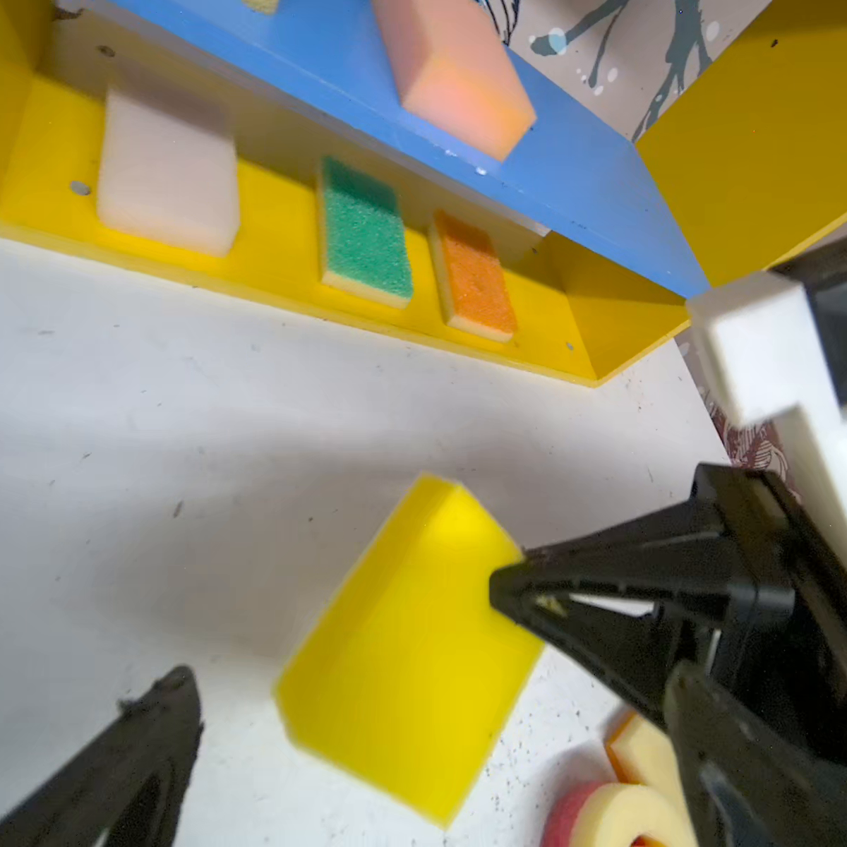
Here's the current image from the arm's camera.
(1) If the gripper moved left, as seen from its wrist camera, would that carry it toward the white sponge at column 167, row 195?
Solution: yes
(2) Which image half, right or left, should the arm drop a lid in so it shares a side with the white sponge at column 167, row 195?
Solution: left
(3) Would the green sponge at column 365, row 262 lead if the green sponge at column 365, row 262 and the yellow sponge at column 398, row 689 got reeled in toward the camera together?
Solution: no
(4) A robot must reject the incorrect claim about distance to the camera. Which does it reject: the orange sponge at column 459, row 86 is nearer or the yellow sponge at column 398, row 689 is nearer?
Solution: the orange sponge is nearer
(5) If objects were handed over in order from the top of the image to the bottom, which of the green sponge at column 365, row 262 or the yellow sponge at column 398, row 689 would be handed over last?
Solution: the yellow sponge
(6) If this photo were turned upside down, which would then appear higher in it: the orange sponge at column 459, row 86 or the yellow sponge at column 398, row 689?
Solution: the yellow sponge
